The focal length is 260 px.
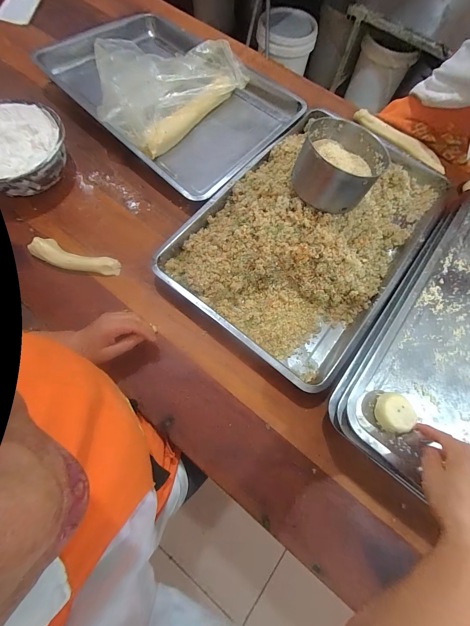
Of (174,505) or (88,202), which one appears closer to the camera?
(174,505)

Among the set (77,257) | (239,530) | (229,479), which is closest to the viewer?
(229,479)

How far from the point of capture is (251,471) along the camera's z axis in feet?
1.38

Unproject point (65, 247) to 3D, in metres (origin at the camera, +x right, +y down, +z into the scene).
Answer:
(-0.350, -0.136, 0.544)

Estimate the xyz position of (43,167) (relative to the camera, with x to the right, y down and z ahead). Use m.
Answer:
(-0.381, -0.290, 0.525)

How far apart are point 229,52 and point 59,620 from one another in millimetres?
962

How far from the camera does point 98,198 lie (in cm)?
58.0

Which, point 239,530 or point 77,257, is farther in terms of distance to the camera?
point 239,530

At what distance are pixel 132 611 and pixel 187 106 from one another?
0.84m

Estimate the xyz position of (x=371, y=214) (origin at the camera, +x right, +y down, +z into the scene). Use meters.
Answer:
(0.260, -0.188, 0.503)

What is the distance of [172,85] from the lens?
646 millimetres

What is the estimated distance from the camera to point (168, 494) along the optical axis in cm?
44.9

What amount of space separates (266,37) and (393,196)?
1.48m

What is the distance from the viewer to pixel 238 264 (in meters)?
0.48

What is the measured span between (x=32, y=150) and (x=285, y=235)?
56.6cm

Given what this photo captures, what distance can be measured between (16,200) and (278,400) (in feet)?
2.24

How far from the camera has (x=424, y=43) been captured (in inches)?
47.27

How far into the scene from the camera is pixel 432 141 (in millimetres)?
665

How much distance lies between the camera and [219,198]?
0.56m

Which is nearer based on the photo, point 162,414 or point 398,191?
point 162,414

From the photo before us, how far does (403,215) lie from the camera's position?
0.60 metres

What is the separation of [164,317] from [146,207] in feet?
0.88

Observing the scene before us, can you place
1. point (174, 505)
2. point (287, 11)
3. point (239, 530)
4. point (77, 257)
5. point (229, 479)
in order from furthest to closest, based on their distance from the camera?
point (287, 11) → point (239, 530) → point (77, 257) → point (174, 505) → point (229, 479)
